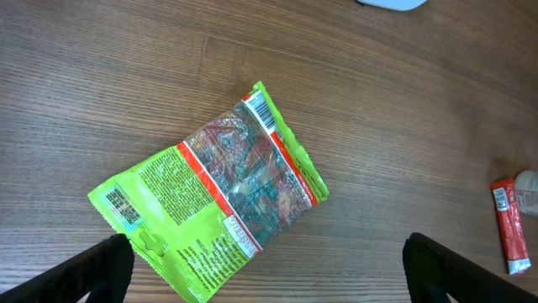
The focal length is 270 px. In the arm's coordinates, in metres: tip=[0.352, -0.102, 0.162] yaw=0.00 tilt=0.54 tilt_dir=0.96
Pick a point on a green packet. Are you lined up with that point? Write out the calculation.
Green packet: pixel (206, 201)
Where the gripper would land: (210, 186)
Gap right in the picture ≈ -0.003 m
Gap up in the picture ≈ -0.014 m
Picture right, in the arm's axes = (cos(yaw), sin(yaw)) = (cos(0.00), sin(0.00)) = (1.000, 0.000)
Picture up, in the arm's axes = (-sin(yaw), cos(yaw)) = (0.000, 1.000)
Move = gap right × picture right + gap up × picture up = -0.003 × (1.000, 0.000) + (-0.014) × (0.000, 1.000) = (-0.003, -0.014) m
Goal = tip + move = (0.352, -0.102) + (-0.003, -0.014) = (0.349, -0.116) m
Distance to move = √((-0.003)² + (-0.014)²) = 0.014 m
Lined up (within 0.02 m)? 0.014 < 0.02, so yes
